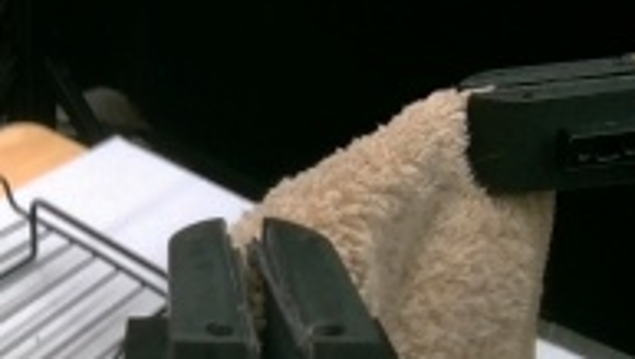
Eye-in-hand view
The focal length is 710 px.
Let me know whether point (34, 77) is farther from the camera than 0.77 meters. Yes
What's the z-distance of point (590, 74) from the camera? About 0.187 meters
Taking 2.6 meters as the threshold, is point (258, 93) beyond it from the camera? No
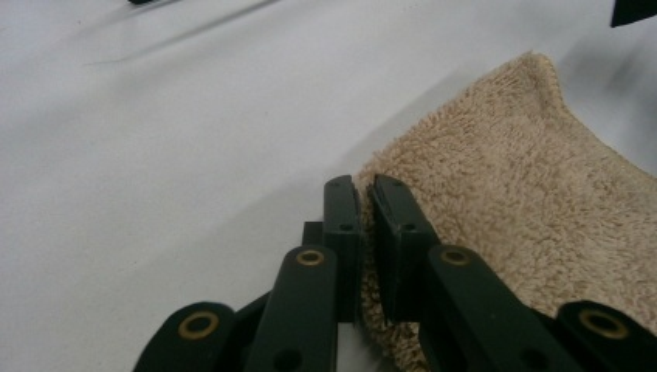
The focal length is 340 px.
Let me know whether point (628, 65) is farther from the camera than 0.3 meters. No
What's the z-distance of point (113, 160) from the camera? About 0.105 meters
Taking 0.2 meters as the threshold, is point (67, 110) beyond it from the camera? No
